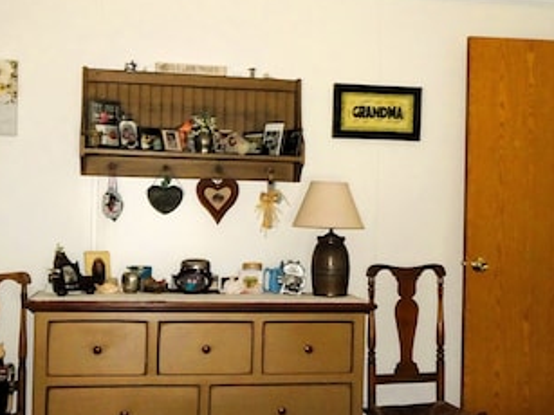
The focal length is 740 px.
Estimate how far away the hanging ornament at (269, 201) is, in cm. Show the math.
Edge pixels: (275, 181), (262, 230)
True size ≈ 22.7 cm
Size in the image = √((275 − 262)² + (230 − 181)²) = 51 px
Depth = focal length × true size ÷ size in the image = 740 × 22.7 ÷ 51 = 329.4 cm
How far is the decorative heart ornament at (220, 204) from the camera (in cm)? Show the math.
Edge pixels: (218, 179), (218, 224)
True size ≈ 20.1 cm
Size in the image = 224 − 179 = 45 px
Depth = focal length × true size ÷ size in the image = 740 × 20.1 ÷ 45 = 330.5 cm
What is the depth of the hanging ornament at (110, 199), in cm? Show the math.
Edge pixels: (112, 177), (112, 221)
True size ≈ 19.2 cm
Size in the image = 221 − 177 = 44 px
Depth = focal length × true size ÷ size in the image = 740 × 19.2 ÷ 44 = 322.9 cm
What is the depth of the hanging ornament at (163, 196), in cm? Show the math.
Edge pixels: (150, 184), (176, 210)
True size ≈ 16.0 cm
Size in the image = √((176 − 150)² + (210 − 184)²) = 37 px
Depth = focal length × true size ÷ size in the image = 740 × 16.0 ÷ 37 = 320.0 cm
